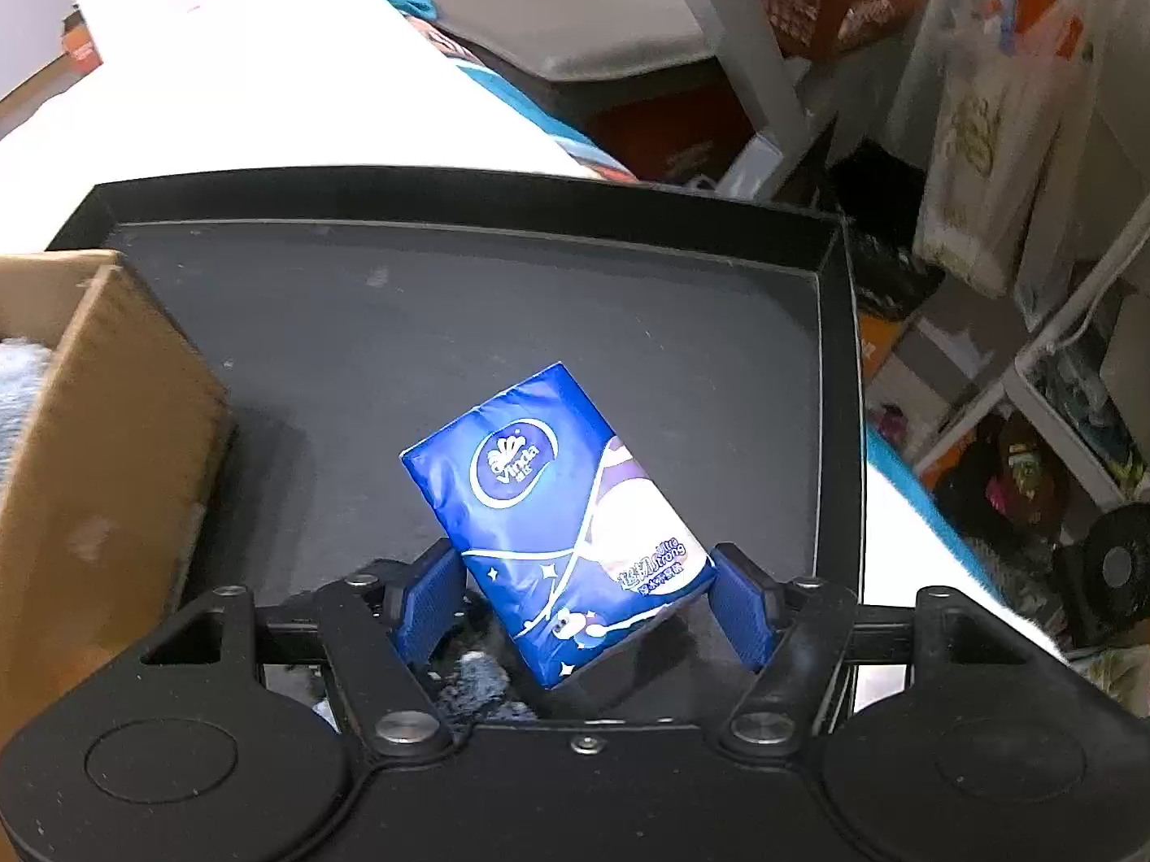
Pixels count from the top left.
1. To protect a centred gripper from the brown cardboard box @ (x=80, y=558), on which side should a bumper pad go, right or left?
left
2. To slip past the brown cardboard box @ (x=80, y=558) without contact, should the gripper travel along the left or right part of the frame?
right
